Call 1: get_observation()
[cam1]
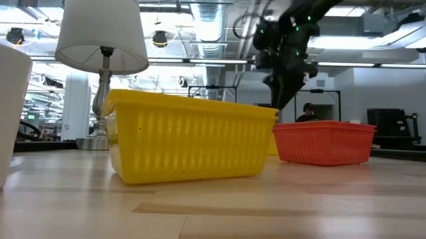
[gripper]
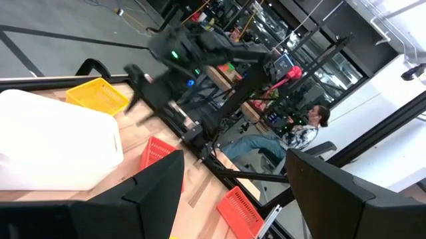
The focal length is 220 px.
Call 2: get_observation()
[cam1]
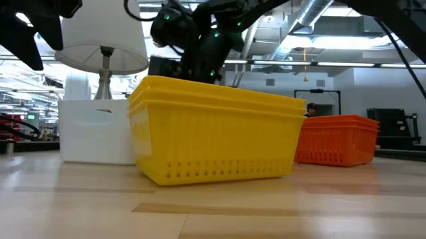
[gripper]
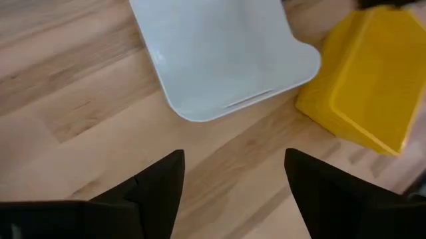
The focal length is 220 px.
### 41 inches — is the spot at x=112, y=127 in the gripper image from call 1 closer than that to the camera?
Yep.

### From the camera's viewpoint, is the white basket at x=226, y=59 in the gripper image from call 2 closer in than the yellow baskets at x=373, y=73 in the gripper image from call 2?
Yep.

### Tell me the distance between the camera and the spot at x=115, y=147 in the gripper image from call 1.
The photo places the spot at x=115, y=147 in the gripper image from call 1 at a depth of 16.7 inches.

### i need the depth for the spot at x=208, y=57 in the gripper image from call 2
The depth of the spot at x=208, y=57 in the gripper image from call 2 is 9.7 inches.

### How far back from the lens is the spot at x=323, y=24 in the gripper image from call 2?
The camera sees the spot at x=323, y=24 in the gripper image from call 2 at a depth of 11.6 inches.

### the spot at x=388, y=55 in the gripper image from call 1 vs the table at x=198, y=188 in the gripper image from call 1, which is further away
Of the spot at x=388, y=55 in the gripper image from call 1 and the table at x=198, y=188 in the gripper image from call 1, the more remote from the camera is the spot at x=388, y=55 in the gripper image from call 1.

